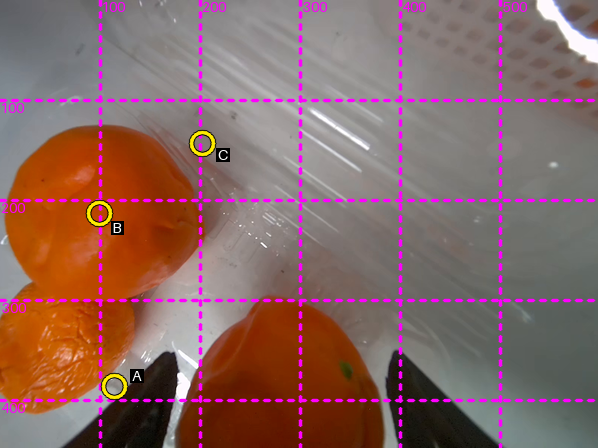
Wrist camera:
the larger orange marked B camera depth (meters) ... 0.084
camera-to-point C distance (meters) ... 0.156
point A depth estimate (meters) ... 0.141
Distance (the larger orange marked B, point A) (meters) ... 0.115
